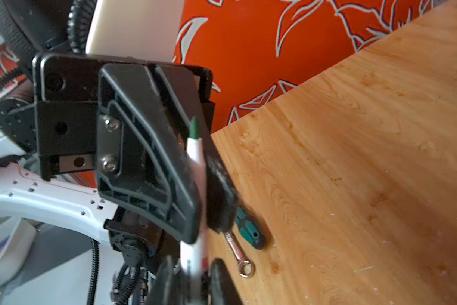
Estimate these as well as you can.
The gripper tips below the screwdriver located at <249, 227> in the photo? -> yes
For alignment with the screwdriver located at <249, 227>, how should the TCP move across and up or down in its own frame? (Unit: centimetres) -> 8.9 right, 20.7 down
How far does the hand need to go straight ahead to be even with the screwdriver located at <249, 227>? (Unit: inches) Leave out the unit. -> 8.4
